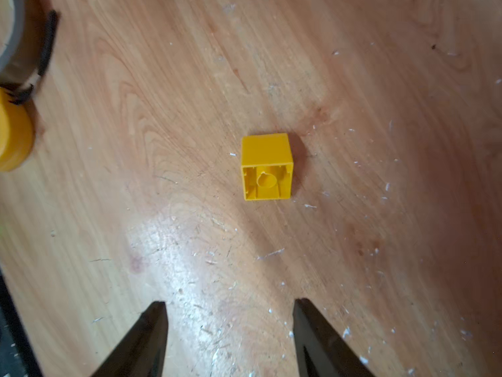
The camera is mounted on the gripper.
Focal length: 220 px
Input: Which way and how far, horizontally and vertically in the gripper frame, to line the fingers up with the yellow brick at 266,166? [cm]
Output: right 2.1 centimeters, then up 3.6 centimeters
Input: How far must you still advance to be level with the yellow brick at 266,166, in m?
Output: around 0.065 meters
